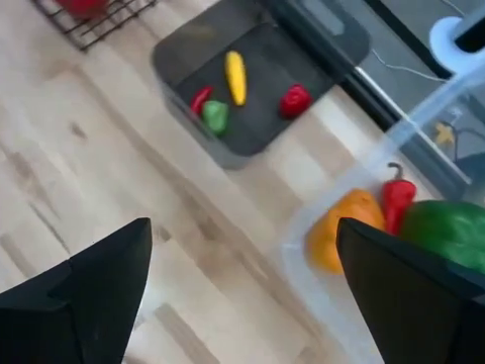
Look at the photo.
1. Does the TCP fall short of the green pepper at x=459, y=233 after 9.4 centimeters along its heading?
yep
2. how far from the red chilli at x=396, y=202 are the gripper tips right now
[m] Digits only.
0.290
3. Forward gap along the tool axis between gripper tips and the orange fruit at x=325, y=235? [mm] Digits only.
175
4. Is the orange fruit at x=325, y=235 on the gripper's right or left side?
right
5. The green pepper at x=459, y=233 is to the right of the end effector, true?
yep
